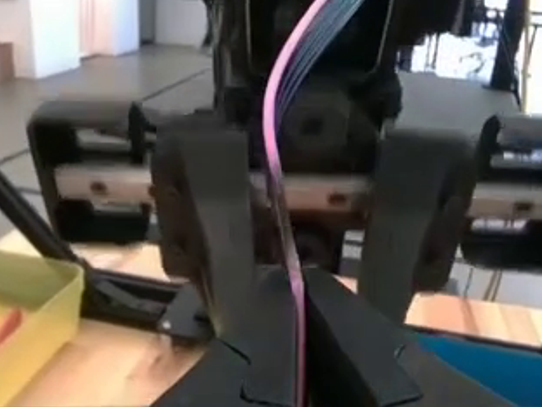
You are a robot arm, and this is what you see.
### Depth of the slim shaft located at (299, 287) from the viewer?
Looks like 9.7 centimeters.

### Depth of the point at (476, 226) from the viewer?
Looks like 20.4 centimeters.

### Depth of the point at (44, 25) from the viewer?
Looks like 523.5 centimeters.

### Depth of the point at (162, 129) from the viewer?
Looks like 17.1 centimeters.

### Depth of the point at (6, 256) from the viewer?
Looks like 60.1 centimeters.

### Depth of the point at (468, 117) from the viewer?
Looks like 105.1 centimeters.

